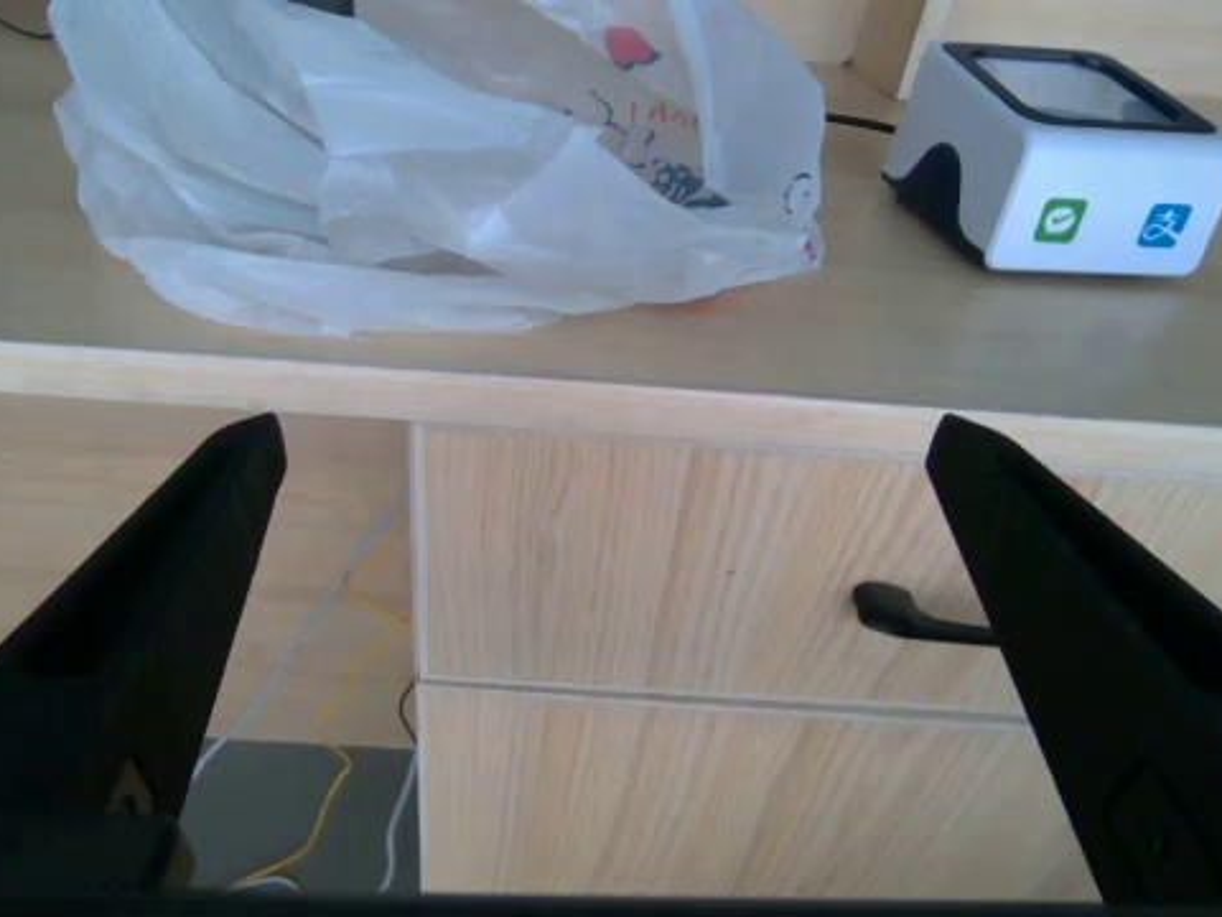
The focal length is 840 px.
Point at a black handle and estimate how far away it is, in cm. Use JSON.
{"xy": [889, 612], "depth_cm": 29.7}
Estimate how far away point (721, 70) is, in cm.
33.5
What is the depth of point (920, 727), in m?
0.35
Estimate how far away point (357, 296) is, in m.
0.26
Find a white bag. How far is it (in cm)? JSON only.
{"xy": [436, 164], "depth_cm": 17.4}
